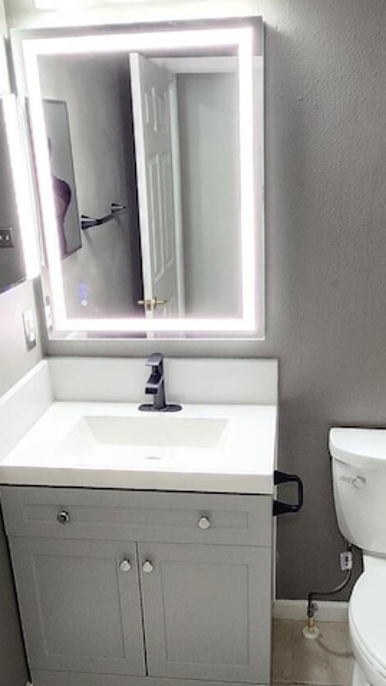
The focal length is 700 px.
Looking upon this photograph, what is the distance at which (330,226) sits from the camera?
77.8 inches

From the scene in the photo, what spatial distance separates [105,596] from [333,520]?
79cm

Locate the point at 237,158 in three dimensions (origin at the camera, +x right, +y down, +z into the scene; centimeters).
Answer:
(12, -50, 196)

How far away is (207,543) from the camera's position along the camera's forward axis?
1.75m

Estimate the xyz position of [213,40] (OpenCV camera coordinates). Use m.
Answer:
(0.05, -0.78, 1.89)

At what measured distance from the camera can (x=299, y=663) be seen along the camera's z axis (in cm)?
214

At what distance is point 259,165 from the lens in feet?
6.35

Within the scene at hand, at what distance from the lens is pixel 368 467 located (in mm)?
1935

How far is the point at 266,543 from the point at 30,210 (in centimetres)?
112

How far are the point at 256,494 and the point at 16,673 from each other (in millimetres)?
893

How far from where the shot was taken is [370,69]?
1.86m

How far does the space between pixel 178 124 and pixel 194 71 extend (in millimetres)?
142

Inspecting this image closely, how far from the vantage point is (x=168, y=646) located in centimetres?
188

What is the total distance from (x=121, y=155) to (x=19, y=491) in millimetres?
983

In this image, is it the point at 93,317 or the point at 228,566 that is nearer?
the point at 228,566

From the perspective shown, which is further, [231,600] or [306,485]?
[306,485]

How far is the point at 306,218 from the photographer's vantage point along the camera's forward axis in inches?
77.9

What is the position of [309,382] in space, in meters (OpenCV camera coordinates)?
(0.35, 0.12, 2.10)

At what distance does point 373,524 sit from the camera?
1981 millimetres

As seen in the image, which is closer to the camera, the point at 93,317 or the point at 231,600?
the point at 231,600

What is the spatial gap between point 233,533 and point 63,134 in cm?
120
